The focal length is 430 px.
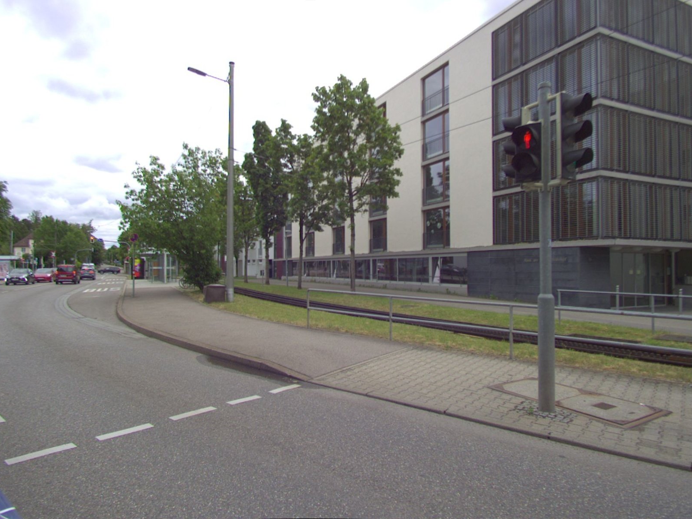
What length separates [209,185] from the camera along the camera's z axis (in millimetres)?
19404

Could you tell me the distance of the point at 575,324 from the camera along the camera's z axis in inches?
465

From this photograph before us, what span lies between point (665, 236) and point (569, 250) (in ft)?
17.4

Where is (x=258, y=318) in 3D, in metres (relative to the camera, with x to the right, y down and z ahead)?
(-2.49, 1.61, 12.08)

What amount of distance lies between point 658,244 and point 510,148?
14753mm

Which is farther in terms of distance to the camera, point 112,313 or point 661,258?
point 661,258

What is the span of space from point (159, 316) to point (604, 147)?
17.3m

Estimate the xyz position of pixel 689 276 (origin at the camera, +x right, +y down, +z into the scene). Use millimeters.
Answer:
(14193, 667, 19097)

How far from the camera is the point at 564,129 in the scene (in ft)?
14.7

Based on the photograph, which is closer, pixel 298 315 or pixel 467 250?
pixel 298 315

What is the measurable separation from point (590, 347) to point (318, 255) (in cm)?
3281

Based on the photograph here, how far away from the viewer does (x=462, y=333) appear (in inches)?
454

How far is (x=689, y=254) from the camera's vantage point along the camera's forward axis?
19194 millimetres

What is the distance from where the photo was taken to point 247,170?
3255cm

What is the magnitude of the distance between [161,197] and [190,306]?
733 cm

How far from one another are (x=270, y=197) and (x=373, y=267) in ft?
42.3

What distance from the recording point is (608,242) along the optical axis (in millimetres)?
15735

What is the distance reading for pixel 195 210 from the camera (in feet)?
70.9

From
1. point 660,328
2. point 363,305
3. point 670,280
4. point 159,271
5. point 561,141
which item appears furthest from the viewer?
point 159,271

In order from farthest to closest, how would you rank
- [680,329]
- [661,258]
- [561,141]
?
[661,258], [680,329], [561,141]

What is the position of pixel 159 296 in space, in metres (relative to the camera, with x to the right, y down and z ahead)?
(-9.32, 1.76, 20.86)

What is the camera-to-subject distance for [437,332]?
33.2 feet
